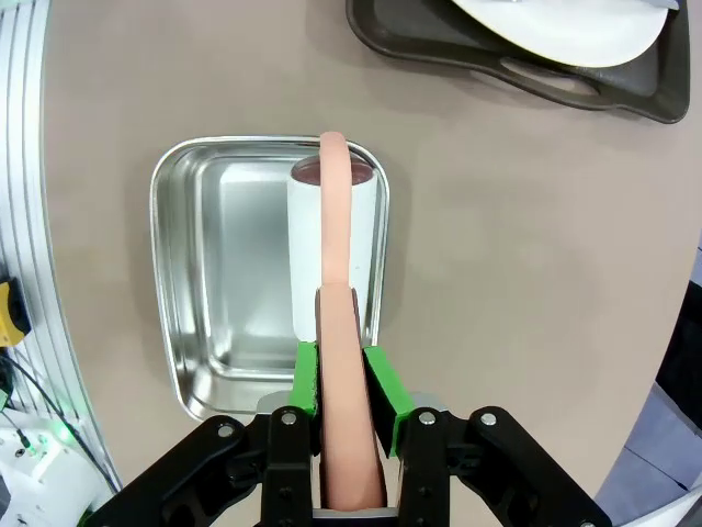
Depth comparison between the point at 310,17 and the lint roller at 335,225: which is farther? The point at 310,17 is deeper.
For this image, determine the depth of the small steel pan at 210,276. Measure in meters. 0.263 m from the camera.
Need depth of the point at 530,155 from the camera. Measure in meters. I'd say 0.258 m.
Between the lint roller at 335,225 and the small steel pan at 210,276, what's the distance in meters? Best guess: 0.136 m.
